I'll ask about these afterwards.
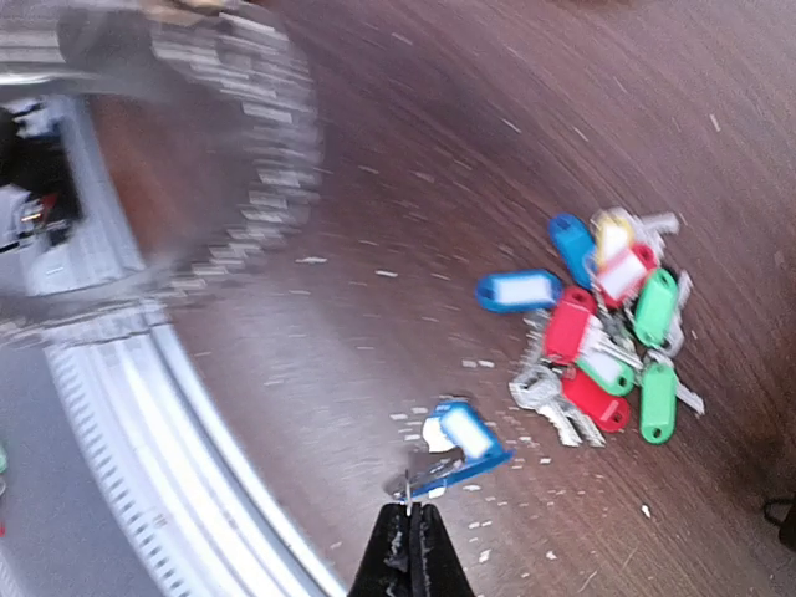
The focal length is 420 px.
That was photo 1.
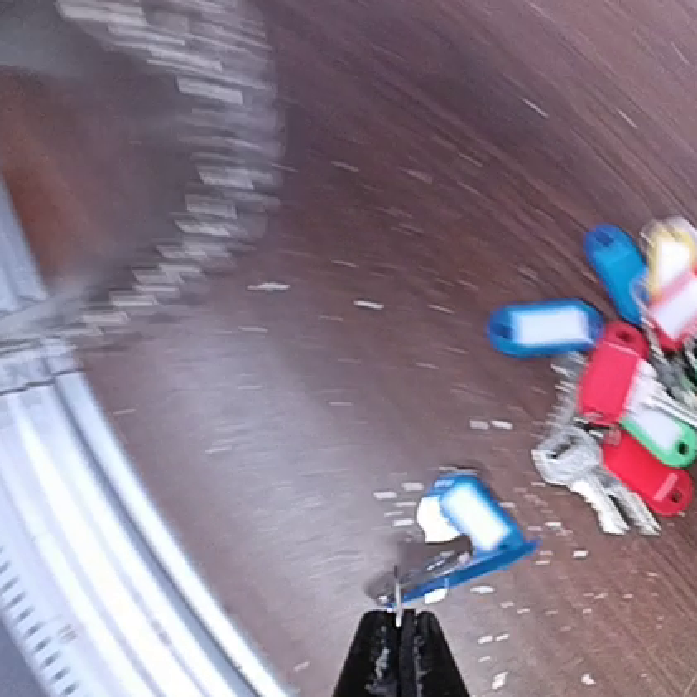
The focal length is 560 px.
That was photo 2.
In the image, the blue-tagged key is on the right.
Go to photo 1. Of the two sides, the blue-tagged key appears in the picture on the right.
